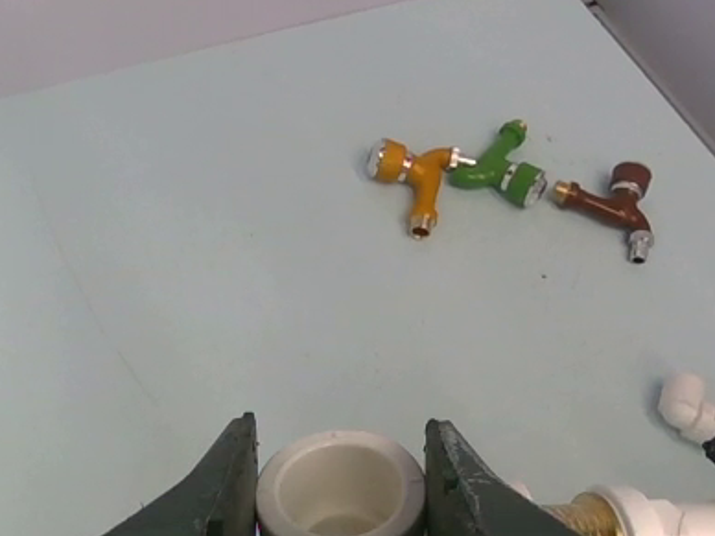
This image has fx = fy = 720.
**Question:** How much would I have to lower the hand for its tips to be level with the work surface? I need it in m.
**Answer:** 0.410 meters

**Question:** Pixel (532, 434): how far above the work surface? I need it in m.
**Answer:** 0.000 meters

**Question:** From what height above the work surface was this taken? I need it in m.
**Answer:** 0.551 meters

